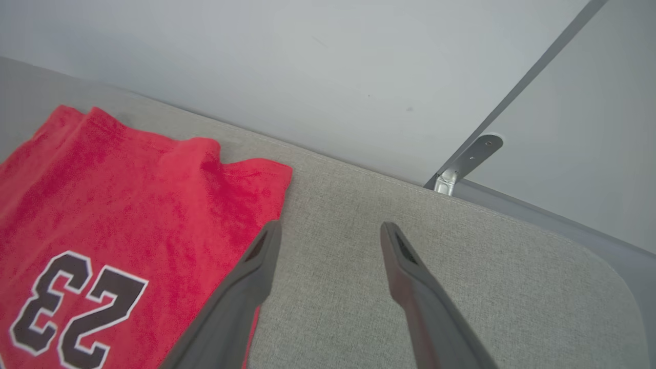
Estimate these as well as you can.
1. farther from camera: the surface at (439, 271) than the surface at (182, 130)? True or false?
False
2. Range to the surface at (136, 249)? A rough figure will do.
In camera coordinates, the surface at (136, 249) has a depth of 232 millimetres.
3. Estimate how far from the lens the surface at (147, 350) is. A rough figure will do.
The scene depth at the surface at (147, 350) is 197 millimetres.
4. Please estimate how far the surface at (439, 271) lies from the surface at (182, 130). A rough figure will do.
The distance separating the surface at (439, 271) and the surface at (182, 130) is roughly 326 millimetres.
